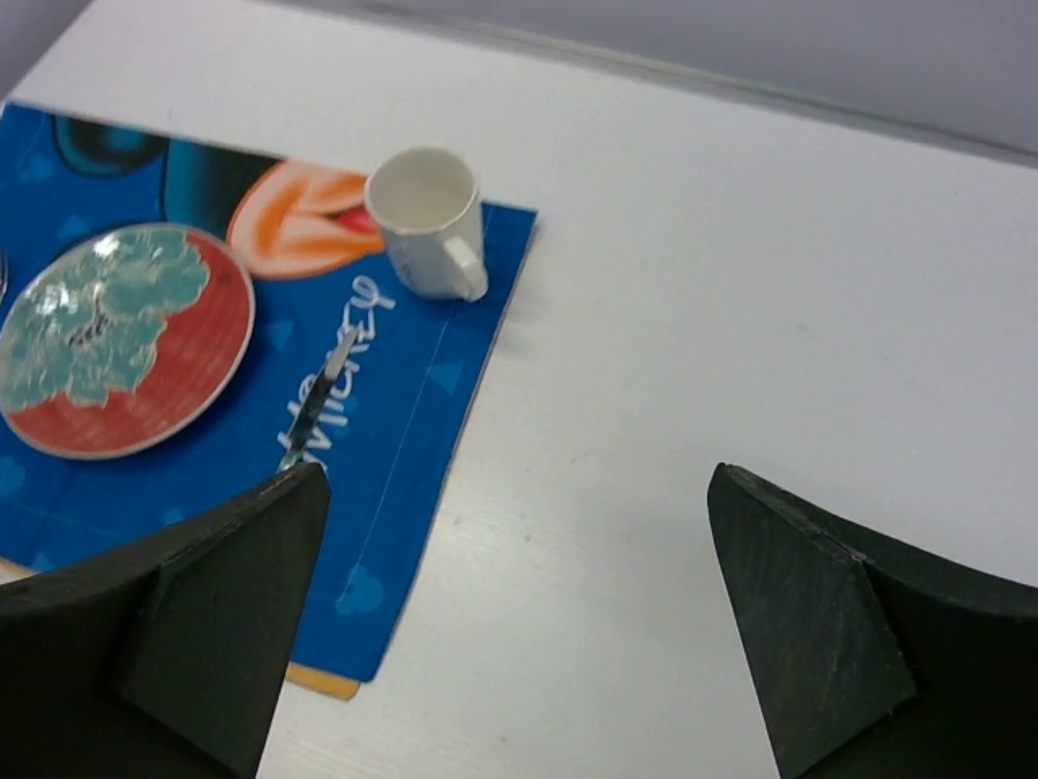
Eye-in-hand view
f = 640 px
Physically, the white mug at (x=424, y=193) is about 4.5 in in length.
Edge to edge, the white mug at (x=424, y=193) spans 2.9 in.
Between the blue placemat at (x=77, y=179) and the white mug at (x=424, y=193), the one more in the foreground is the white mug.
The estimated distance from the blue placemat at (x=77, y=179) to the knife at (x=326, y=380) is 14.2 in.
